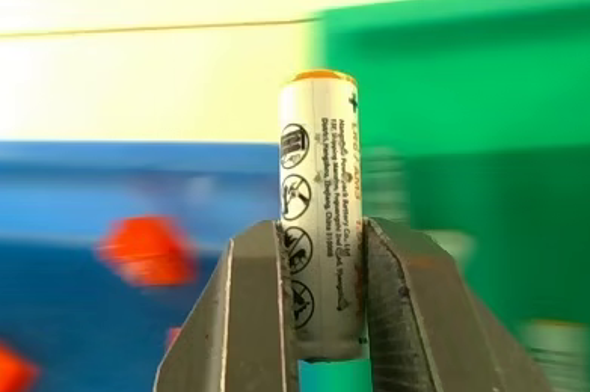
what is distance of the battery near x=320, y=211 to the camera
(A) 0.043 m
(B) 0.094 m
(B)
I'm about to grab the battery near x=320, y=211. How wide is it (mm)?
13 mm.
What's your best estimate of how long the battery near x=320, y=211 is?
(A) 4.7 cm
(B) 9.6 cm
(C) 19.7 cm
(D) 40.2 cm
(A)
